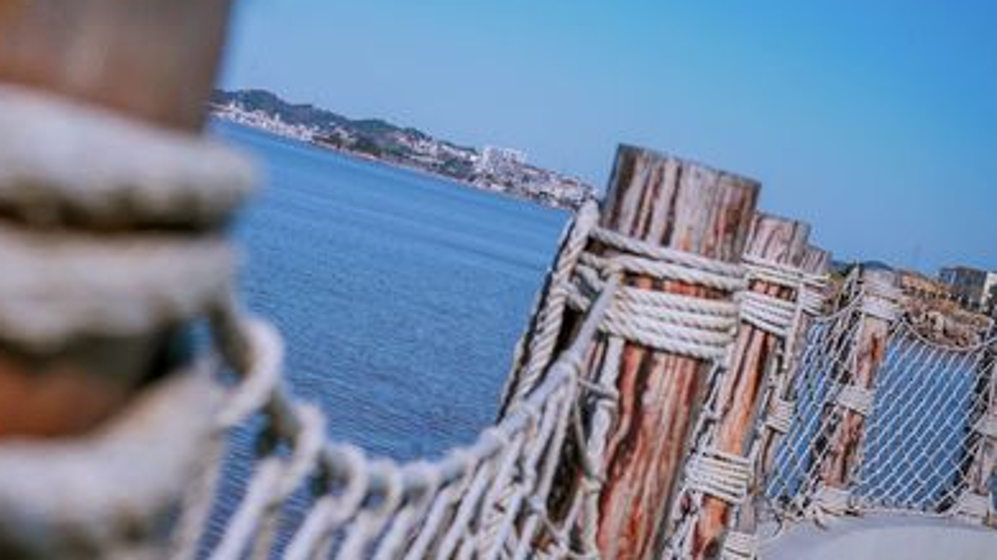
Of the pair the spot at pixel x=847, y=364 and the wooden post at x=750, y=369, the one farther out is the spot at pixel x=847, y=364.
Of the spot at pixel x=658, y=300 and the spot at pixel x=62, y=88, the camera is farther from the spot at pixel x=658, y=300.
Seen from the camera, the spot at pixel x=686, y=323 lies at a depth of 367 centimeters.
The wooden post at x=750, y=369 and the spot at pixel x=658, y=300 are 130 centimeters apart.
